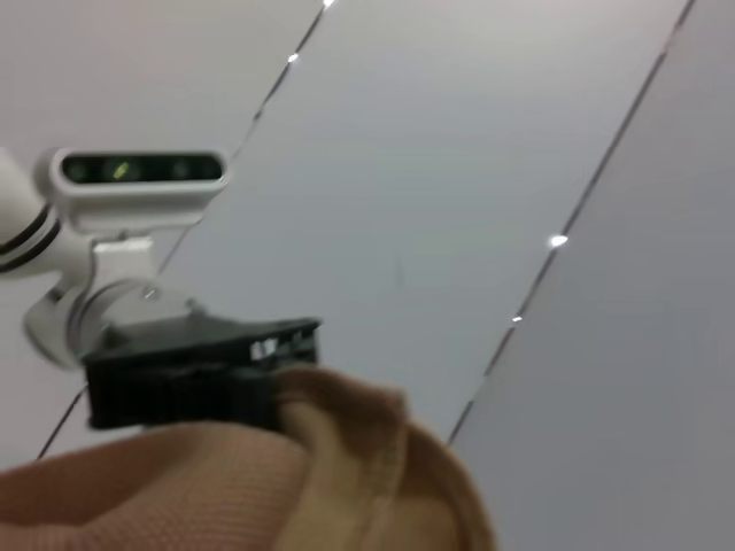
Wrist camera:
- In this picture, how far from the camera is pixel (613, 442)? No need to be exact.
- 67 centimetres, roughly.
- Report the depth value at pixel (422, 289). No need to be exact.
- Around 82 centimetres.
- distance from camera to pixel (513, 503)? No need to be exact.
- Approximately 73 centimetres.
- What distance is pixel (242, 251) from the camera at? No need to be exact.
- It's 74 centimetres away.
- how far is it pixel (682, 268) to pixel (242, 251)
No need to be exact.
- It's about 46 centimetres.
